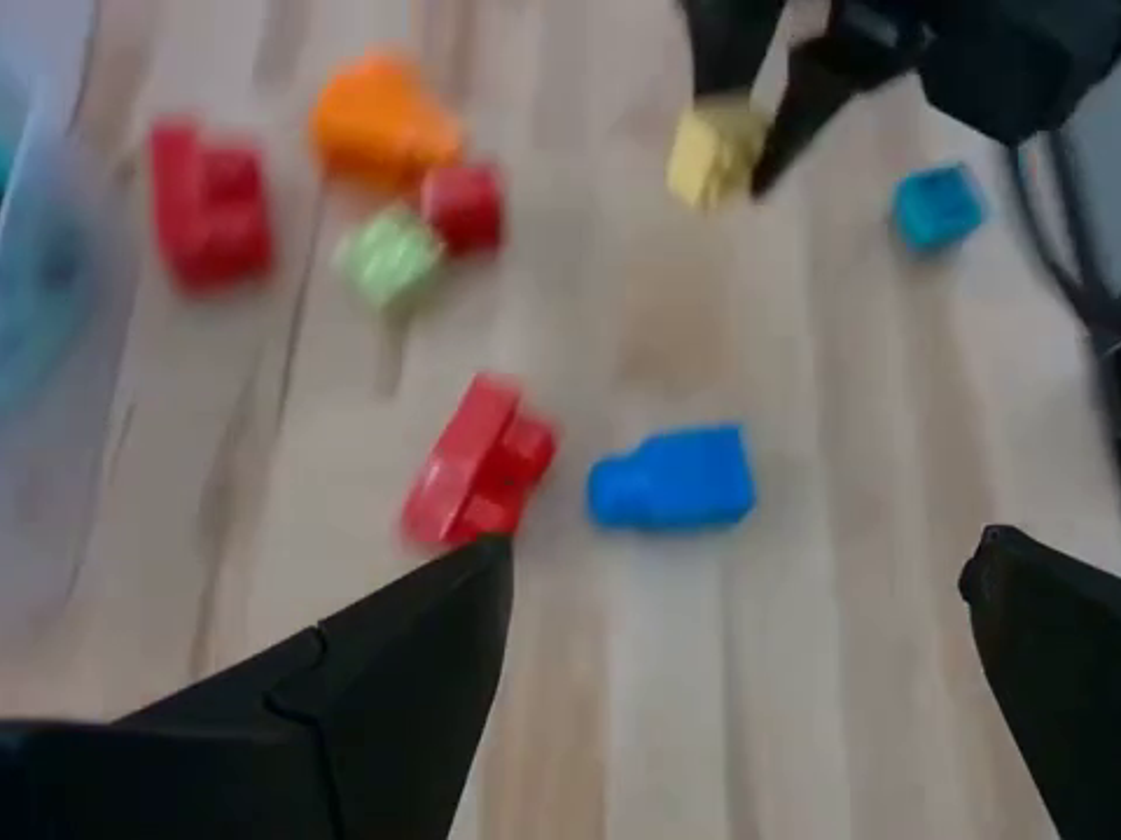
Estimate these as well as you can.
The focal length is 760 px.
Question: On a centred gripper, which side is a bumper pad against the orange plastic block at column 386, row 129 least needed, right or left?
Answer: Right.

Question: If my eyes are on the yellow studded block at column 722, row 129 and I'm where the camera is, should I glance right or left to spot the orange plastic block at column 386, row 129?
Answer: Left.

